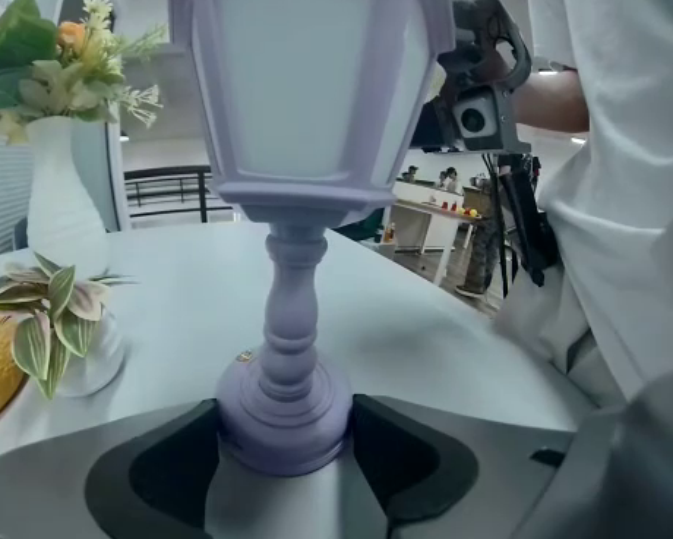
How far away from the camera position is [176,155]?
235.3cm

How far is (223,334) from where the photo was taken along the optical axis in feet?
0.49

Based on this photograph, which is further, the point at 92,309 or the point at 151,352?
the point at 151,352

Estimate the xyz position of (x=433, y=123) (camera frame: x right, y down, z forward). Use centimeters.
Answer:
(7.8, -11.1, 15.4)

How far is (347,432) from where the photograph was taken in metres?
0.10

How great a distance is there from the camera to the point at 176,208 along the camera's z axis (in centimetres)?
193.6

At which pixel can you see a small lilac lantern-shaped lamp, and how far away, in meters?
(296, 132), 0.038 meters

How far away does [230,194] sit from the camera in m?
0.04

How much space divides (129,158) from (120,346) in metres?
3.51

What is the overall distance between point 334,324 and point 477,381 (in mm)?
126

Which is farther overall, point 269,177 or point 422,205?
point 422,205

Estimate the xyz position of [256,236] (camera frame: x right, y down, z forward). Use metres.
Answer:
(-0.154, -0.067, 0.410)

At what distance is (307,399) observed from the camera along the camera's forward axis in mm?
92

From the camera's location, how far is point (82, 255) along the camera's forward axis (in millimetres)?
148

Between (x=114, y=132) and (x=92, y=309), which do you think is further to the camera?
(x=114, y=132)

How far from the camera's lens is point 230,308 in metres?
0.18

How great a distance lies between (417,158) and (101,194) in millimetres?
4868

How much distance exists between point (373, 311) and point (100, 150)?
2.16 meters
